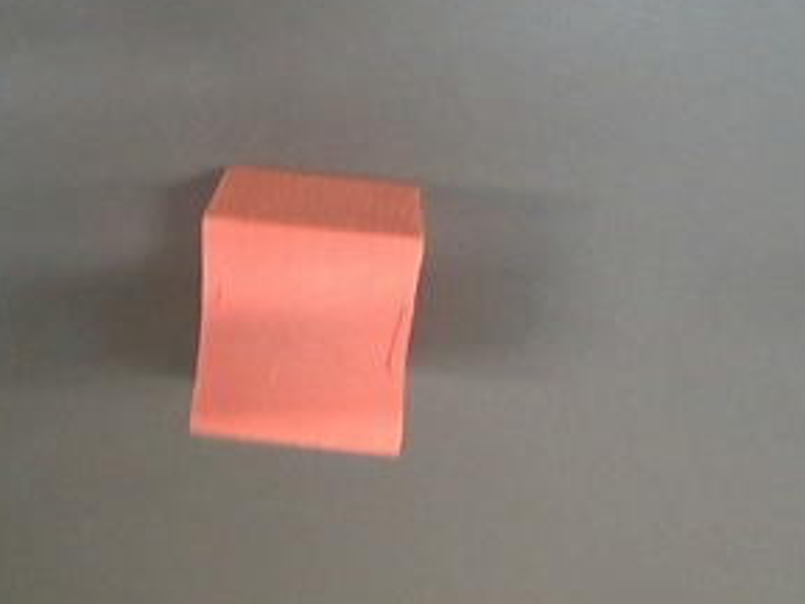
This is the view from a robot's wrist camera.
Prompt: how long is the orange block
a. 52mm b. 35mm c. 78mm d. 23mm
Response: c. 78mm

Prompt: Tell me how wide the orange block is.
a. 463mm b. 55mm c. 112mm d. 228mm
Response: b. 55mm

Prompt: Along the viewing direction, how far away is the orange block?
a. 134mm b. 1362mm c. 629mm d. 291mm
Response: d. 291mm

